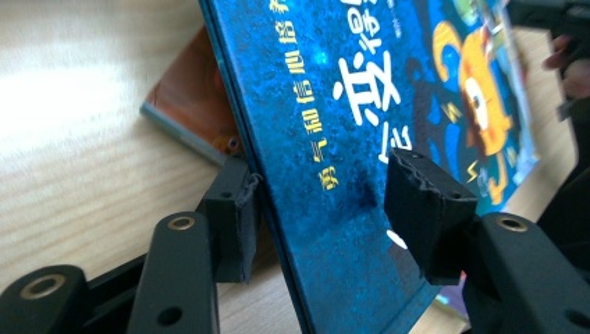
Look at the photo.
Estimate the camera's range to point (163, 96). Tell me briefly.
Estimated at 101 mm.
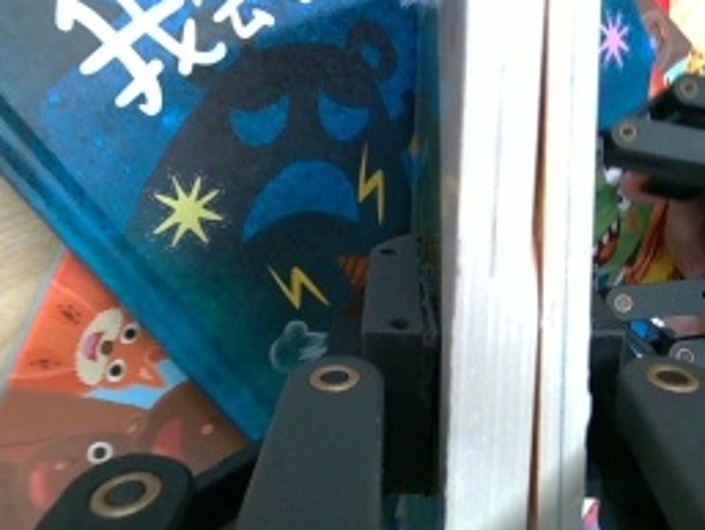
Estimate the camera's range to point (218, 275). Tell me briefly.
Estimated at 157 mm.
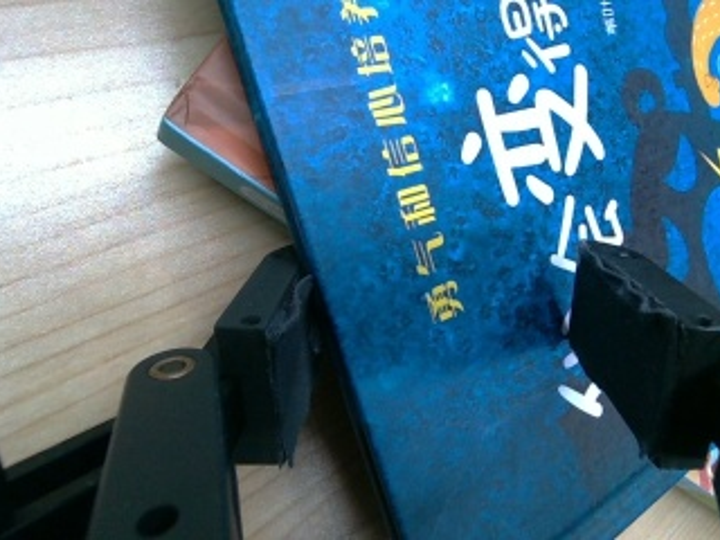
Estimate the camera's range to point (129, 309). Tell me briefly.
Estimated at 98 mm.
